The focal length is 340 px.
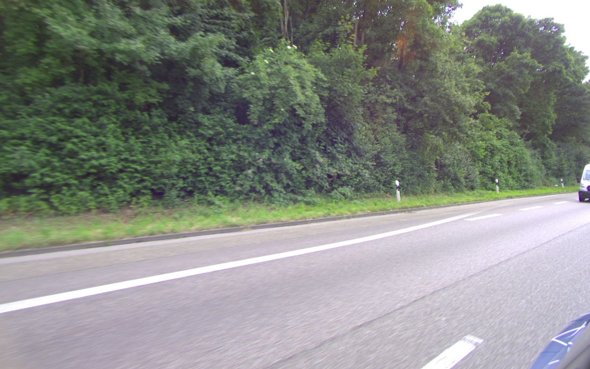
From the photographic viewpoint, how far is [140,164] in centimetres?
1025

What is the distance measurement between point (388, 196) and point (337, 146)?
3855 mm

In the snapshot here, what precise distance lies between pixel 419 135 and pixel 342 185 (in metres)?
7.27

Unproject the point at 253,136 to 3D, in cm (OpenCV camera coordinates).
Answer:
(-152, -171, 1221)

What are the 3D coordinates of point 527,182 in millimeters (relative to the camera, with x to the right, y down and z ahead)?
(22442, -182, 32522)

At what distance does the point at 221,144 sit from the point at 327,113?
5702mm

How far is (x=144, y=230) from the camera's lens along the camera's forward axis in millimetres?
7725

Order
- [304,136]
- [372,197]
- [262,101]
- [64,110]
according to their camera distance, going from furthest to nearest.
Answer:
[372,197] → [304,136] → [262,101] → [64,110]

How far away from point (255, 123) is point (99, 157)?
6135 mm

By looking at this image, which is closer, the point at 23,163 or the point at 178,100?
the point at 23,163

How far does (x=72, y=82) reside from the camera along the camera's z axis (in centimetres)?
1098

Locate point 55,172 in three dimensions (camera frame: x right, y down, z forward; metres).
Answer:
(-6.39, -0.31, 8.93)

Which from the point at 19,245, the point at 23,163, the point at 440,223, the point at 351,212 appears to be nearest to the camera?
the point at 19,245

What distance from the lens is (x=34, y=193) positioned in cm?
850

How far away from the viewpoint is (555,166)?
136 feet

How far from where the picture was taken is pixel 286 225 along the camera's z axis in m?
10.0

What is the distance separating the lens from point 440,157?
2344cm

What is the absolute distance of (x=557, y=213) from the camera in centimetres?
1364

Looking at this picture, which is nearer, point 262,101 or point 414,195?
point 262,101

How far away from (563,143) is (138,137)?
186 ft

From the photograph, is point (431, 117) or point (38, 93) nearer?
point (38, 93)

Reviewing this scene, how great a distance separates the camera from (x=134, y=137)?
435 inches

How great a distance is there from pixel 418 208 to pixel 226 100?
952 cm
